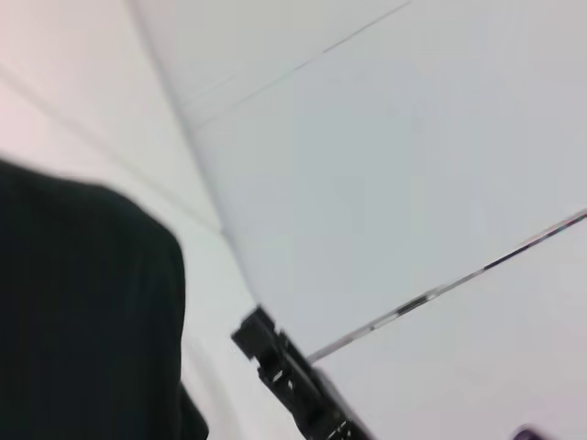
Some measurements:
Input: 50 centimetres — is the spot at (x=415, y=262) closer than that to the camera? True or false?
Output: false
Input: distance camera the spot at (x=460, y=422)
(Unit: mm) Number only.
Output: 605
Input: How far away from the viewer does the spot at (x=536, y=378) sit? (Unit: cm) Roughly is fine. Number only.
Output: 60
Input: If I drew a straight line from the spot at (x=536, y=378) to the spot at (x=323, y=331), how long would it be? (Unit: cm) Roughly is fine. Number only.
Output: 23
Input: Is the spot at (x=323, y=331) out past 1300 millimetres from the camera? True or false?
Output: false
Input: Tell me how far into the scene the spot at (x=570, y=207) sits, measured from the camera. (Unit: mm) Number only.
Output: 626
